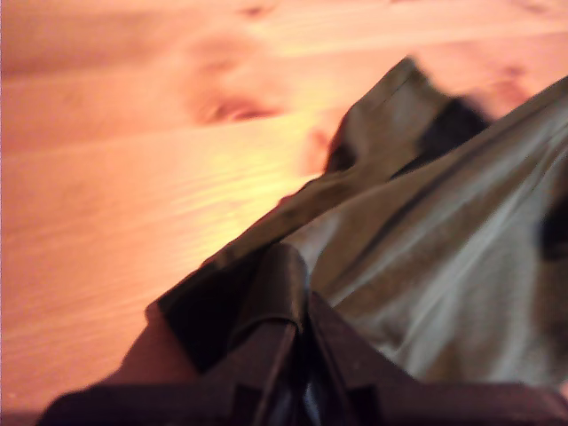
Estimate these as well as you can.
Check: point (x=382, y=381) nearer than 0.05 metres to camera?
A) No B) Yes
A
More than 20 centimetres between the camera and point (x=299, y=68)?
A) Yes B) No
A
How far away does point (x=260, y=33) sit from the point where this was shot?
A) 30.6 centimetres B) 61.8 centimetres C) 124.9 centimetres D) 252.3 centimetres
A
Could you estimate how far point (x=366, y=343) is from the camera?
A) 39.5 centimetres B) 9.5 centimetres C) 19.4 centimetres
B
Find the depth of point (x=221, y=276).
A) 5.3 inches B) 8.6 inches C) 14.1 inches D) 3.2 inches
B
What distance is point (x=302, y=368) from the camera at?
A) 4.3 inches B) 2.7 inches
A
